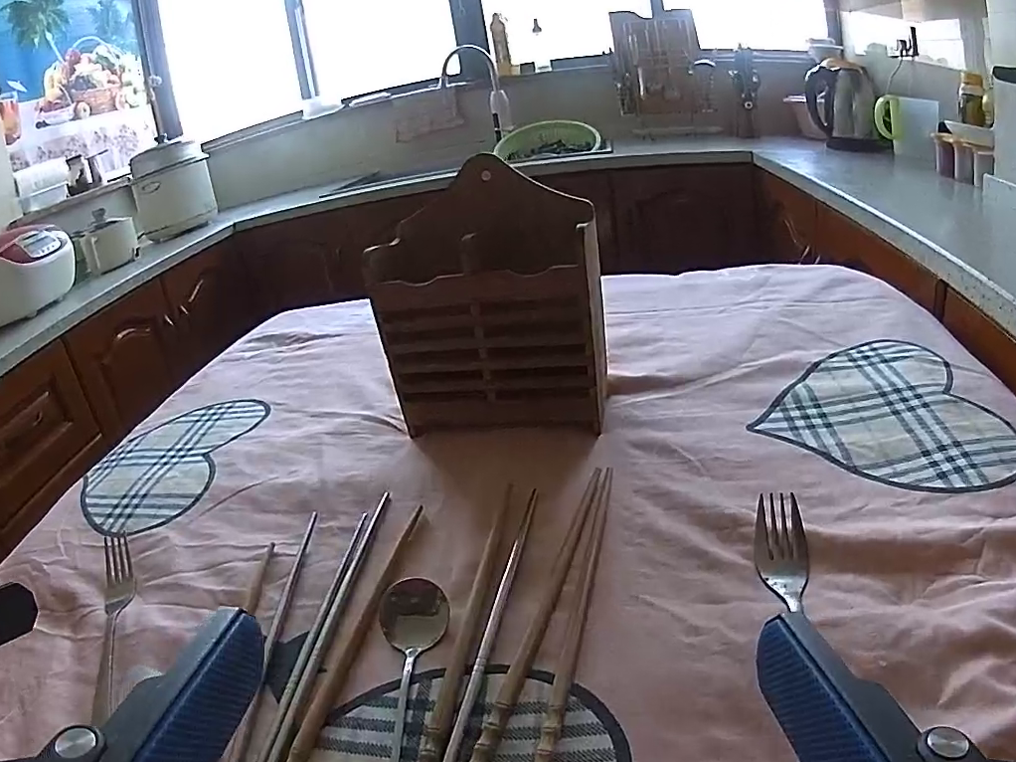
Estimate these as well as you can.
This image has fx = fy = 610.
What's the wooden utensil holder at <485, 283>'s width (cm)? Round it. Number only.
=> 15
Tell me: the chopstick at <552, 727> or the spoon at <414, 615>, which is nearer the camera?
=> chopstick
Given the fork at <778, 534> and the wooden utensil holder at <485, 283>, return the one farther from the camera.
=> wooden utensil holder
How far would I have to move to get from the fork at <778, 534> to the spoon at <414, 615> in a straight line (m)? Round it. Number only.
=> 0.19
